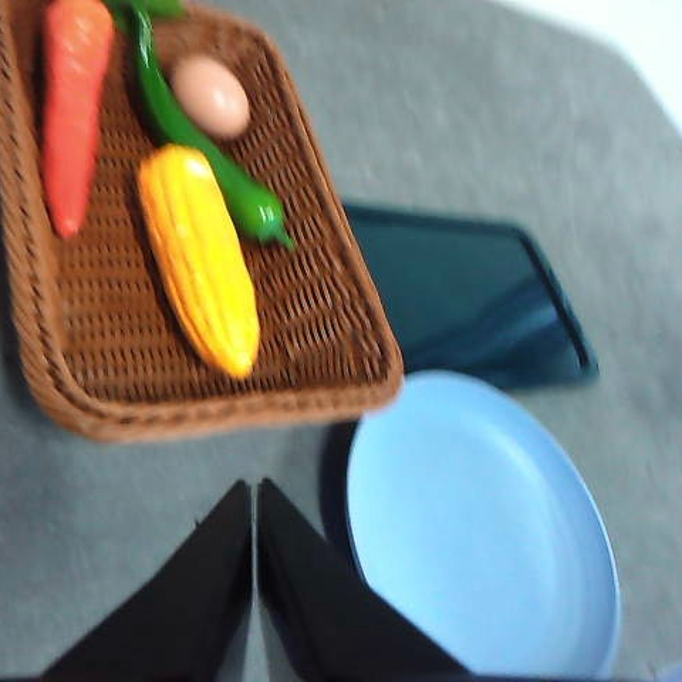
pointing at the red-orange carrot: required horizontal and vertical move
No need to be exact. Tell me briefly.
I'd say 0.10 m left and 0.07 m up.
For the fingers to point straight at the light-blue plate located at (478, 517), how much horizontal and vertical travel is needed? No need to be exact. Tell me briefly.
The offset is 0.14 m right and 0.17 m down.
What planar move lines the claw up with the small tan egg-like ball, no forward motion? No need to be exact. Reply in plain English.
0.03 m left and 0.07 m up in the gripper's own frame.
Is the fingertip distance to the green pepper shorter than 0.12 m?
No
From fingertips to the corn, what's the distance? No need to be exact. Tell me briefly.
I estimate 0.22 m.
alignment move for the brown wicker basket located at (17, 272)? No need to be exact. Tell me briefly.
Adjust 0.10 m left and 0.00 m up.
After a 0.2 m push forward along its pointing axis, is the end effector still shy of the small tan egg-like ball?
Yes
Operator check: the flat black tray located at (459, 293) left or right of TCP? Tell me briefly.
right
